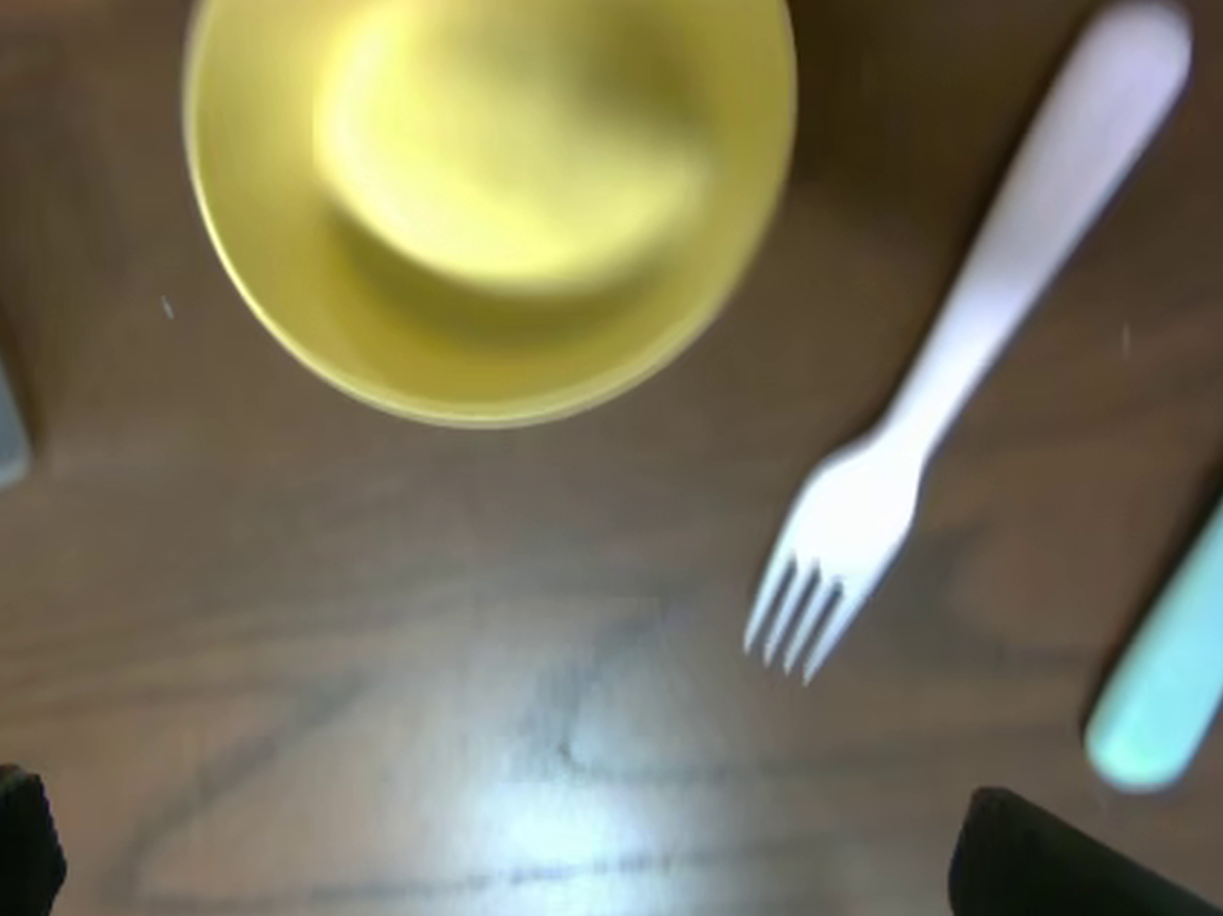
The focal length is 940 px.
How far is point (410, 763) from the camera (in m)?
0.257
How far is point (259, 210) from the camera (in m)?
0.206
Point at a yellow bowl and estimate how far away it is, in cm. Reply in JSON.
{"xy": [456, 346], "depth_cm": 22.6}
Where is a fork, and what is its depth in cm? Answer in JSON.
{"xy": [1120, 82], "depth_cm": 19.5}
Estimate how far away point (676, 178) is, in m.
0.217
